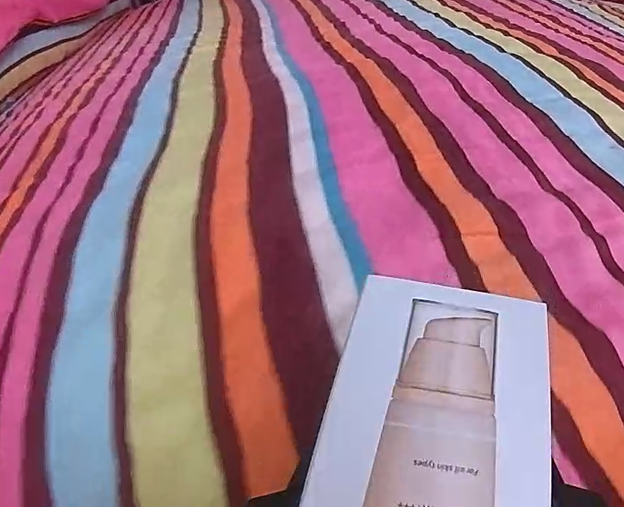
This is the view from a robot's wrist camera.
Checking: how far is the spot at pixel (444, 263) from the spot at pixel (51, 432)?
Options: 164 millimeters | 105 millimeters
164 millimeters
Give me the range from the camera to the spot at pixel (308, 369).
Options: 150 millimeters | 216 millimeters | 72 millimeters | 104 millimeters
150 millimeters
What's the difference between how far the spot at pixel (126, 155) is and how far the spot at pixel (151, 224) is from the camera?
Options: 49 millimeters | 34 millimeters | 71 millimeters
71 millimeters
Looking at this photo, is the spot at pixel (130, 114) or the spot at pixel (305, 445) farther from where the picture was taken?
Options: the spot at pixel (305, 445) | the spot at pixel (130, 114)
the spot at pixel (130, 114)
